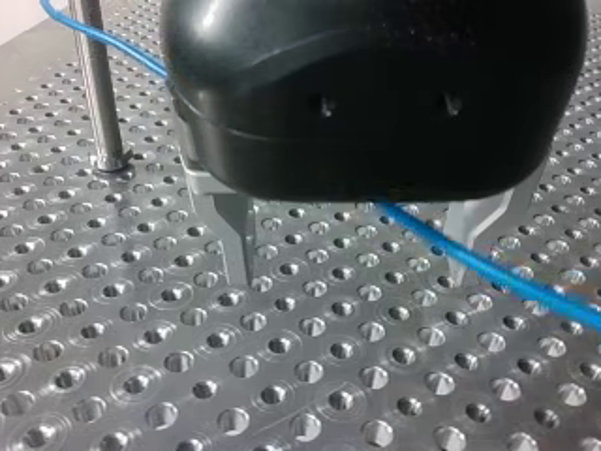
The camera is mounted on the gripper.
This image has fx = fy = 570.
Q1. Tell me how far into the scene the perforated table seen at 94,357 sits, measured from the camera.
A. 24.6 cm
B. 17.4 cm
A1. B.

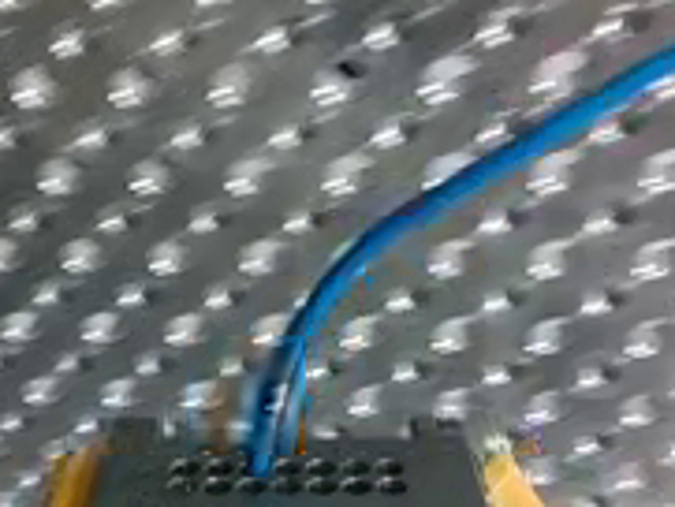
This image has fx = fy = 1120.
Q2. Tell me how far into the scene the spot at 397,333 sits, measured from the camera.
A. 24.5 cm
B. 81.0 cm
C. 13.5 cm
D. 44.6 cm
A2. A.

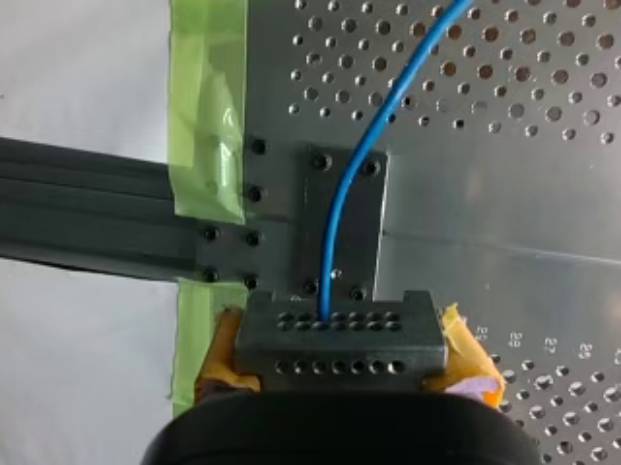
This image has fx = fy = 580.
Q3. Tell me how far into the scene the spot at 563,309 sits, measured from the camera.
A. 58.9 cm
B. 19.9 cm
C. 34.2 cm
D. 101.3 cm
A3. C.

